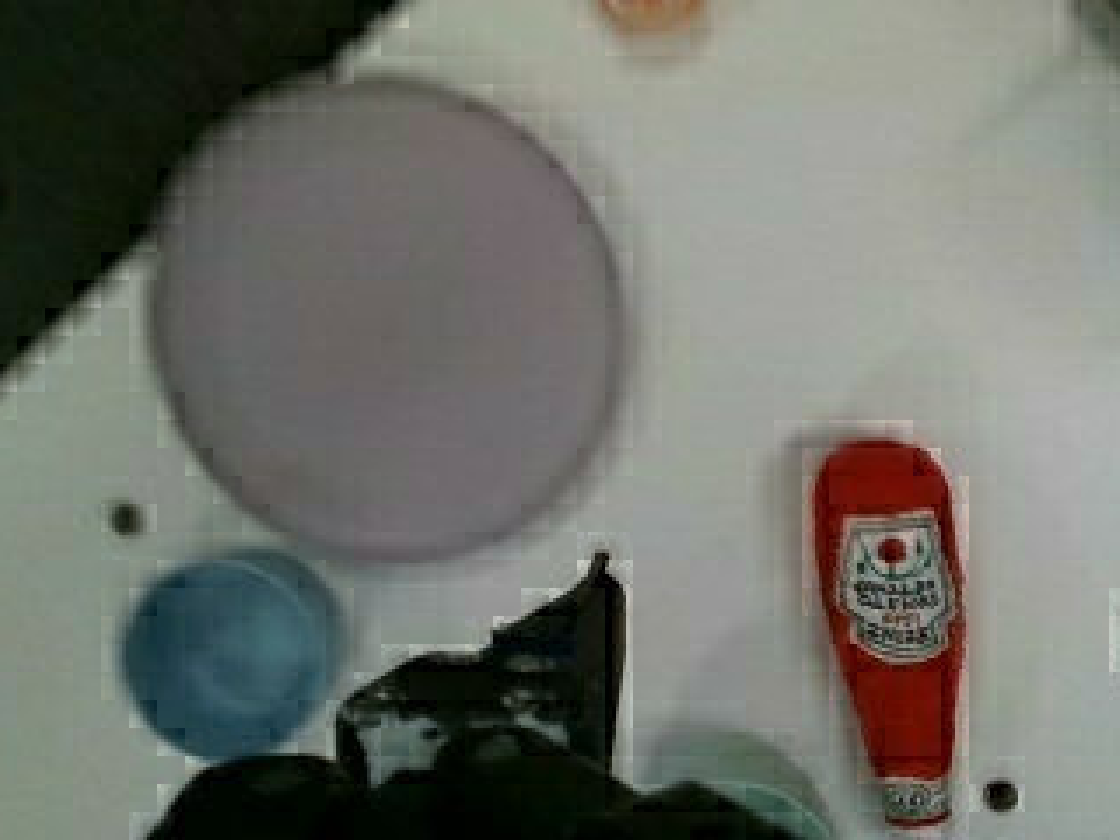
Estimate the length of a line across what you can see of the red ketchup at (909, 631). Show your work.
Physical span ≈ 6.2 cm
Edge pixels: (833, 643), (965, 623)
Apparent span = √((965 − 833)² + (643 − 623)²) = 134 px
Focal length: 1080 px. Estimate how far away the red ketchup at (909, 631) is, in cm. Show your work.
Distance from the camera = focal length × physical span / apparent span = 1080 × 6.2 / 134 = 50.0 cm
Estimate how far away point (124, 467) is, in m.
0.549
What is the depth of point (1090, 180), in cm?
54.4
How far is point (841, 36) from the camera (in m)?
0.533
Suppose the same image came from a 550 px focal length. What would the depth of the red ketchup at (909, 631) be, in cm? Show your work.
Distance from the camera = focal length × physical span / apparent span = 550 × 6.2 / 134 = 25.4 cm
